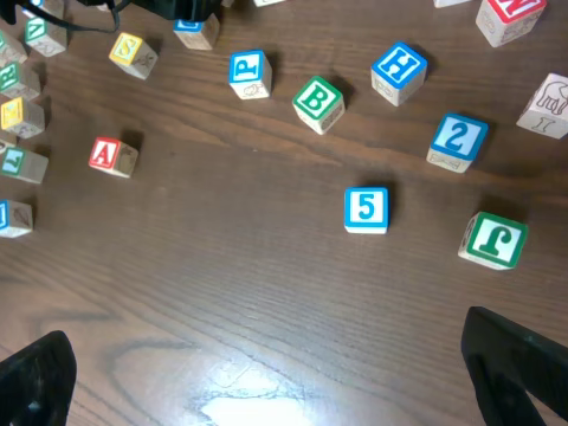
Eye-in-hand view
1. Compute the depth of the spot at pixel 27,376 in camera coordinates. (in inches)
Approximately 3 inches.
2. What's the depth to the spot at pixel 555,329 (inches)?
Depth: 11 inches.
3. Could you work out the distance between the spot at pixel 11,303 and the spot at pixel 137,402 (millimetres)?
Estimated: 181 millimetres.
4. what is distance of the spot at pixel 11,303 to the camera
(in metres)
The depth is 0.38 metres.
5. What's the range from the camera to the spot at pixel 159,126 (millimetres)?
I'd say 374 millimetres.
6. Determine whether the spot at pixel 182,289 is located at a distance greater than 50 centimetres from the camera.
No
